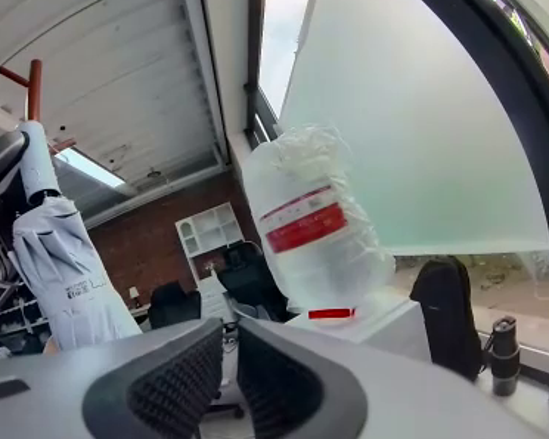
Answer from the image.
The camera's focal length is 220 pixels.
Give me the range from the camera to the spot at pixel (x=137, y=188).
approx. 347 centimeters
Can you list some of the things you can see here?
gripper fingers, clear plastic package, black bag, bottle, chairs, white shelf, window, brick wall
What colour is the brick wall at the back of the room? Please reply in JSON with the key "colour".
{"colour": "reddish brown"}
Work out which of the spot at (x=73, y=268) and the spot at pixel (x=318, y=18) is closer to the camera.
the spot at (x=73, y=268)
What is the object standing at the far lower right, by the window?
a dark drinks bottle
